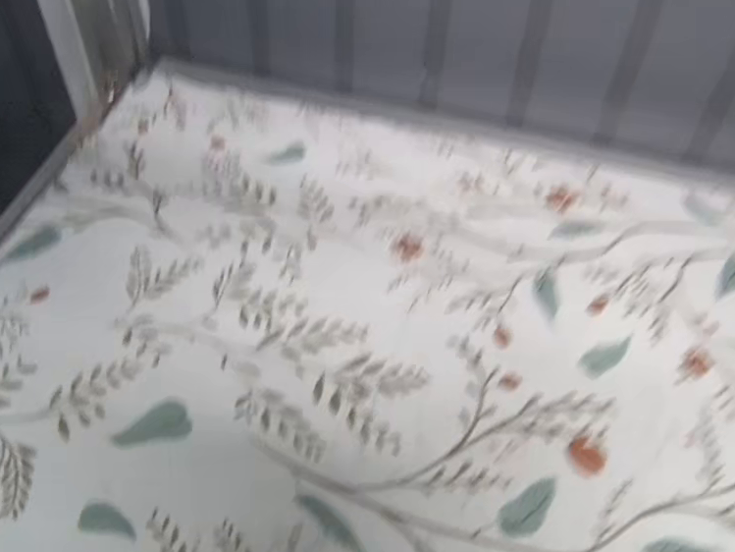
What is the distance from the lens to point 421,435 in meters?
0.26

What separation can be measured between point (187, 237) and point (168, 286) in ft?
0.10

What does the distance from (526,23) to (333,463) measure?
0.871 feet

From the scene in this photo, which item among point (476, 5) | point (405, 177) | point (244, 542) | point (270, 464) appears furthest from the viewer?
point (476, 5)

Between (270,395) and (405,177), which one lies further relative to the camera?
(405,177)

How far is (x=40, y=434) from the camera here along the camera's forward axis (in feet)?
0.84

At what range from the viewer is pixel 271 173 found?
1.189ft

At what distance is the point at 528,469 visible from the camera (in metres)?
0.26

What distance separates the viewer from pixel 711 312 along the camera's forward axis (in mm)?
312

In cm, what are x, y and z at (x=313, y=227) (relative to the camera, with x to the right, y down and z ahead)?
(-2.7, -2.1, 33.7)

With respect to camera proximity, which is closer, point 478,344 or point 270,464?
point 270,464

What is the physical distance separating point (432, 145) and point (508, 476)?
0.19 metres

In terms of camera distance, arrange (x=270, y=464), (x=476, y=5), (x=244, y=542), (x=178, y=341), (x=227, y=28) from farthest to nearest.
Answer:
(x=227, y=28) > (x=476, y=5) > (x=178, y=341) > (x=270, y=464) > (x=244, y=542)

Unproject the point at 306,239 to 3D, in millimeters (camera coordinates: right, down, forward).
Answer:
(-30, -16, 332)

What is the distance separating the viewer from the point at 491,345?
294mm

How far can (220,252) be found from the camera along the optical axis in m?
0.32

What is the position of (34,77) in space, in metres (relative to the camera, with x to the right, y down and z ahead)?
(-0.199, -0.109, 0.414)

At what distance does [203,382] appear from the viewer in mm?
276

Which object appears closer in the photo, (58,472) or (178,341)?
(58,472)

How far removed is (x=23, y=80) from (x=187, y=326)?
0.21 m

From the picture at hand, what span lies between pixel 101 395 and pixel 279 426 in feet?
0.24

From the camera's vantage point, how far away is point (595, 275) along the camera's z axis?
32.4 centimetres

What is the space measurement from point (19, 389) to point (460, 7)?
0.30 m
